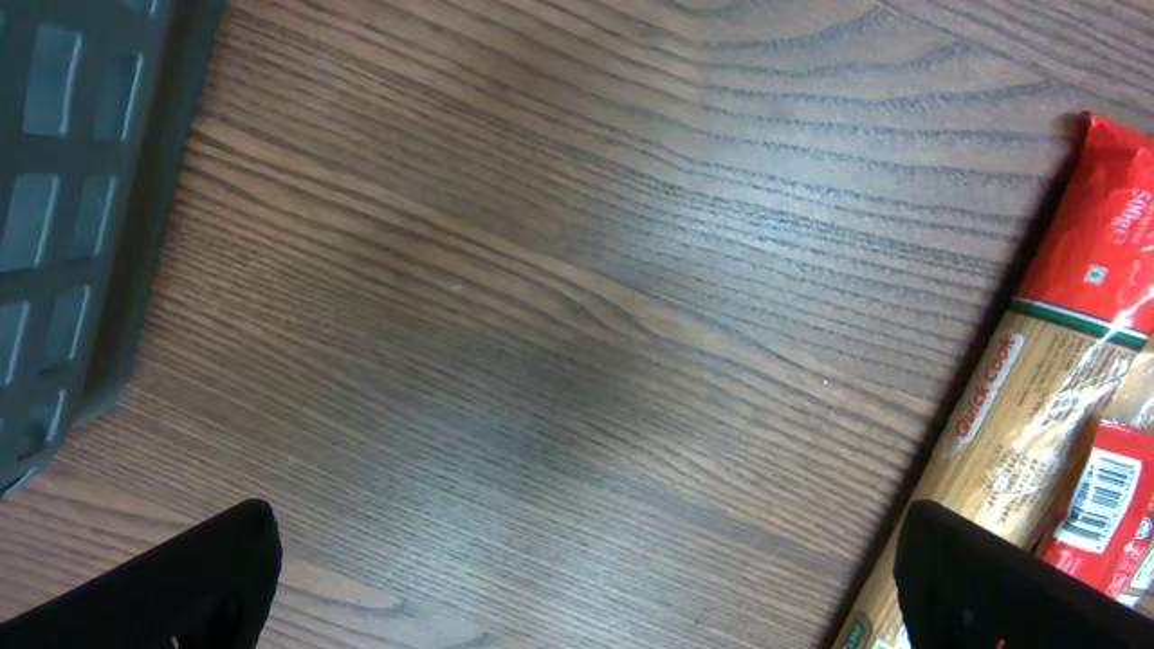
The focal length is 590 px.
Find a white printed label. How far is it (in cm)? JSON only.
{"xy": [1108, 484], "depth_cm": 18.5}
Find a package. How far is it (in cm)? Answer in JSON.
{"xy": [1071, 334], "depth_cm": 19.6}
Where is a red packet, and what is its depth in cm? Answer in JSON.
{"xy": [1095, 547], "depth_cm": 18.8}
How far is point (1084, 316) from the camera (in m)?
0.194
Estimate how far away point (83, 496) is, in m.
0.249
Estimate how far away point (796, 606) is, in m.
0.244
